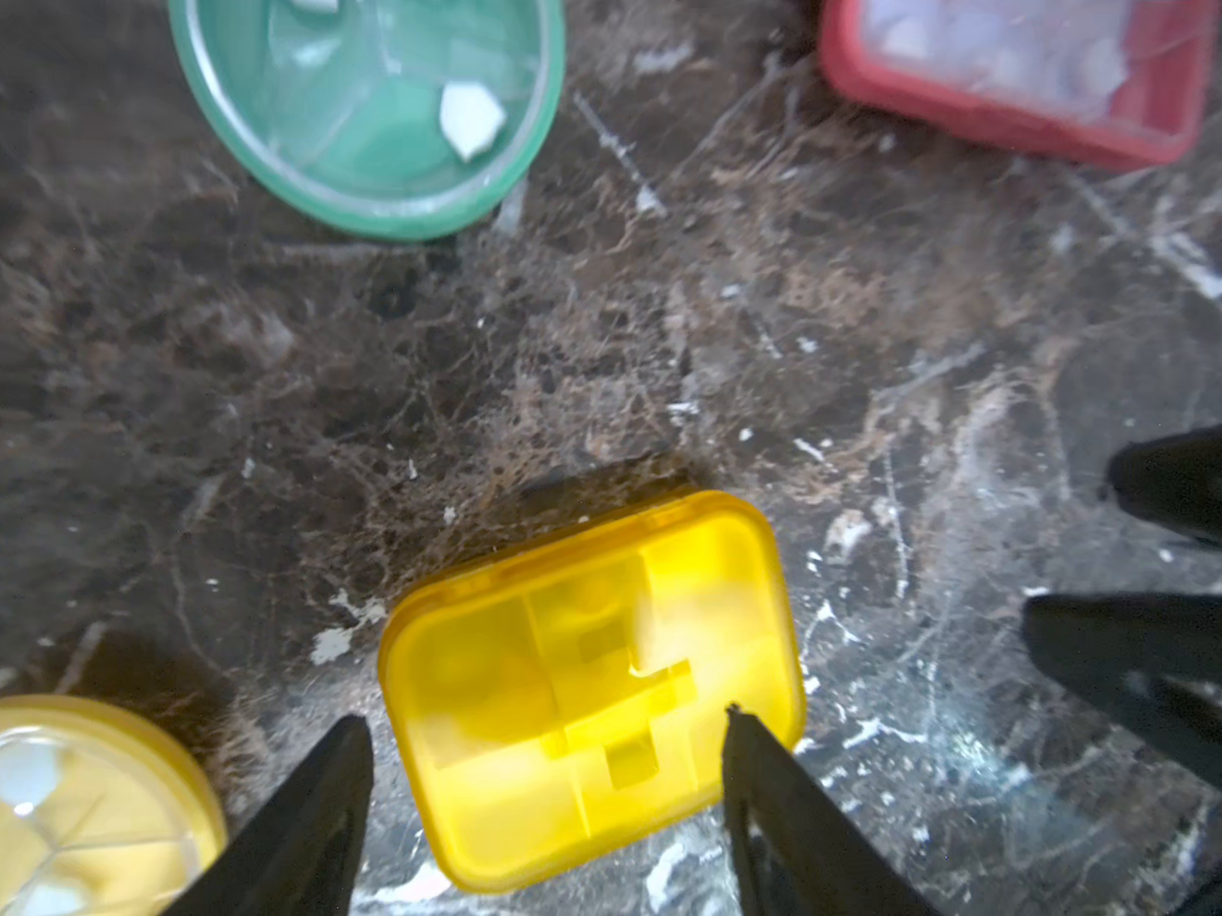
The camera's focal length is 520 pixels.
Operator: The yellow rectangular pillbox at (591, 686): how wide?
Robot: 0.096 metres
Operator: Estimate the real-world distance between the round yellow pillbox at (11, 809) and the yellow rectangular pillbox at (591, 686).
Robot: 0.127 metres
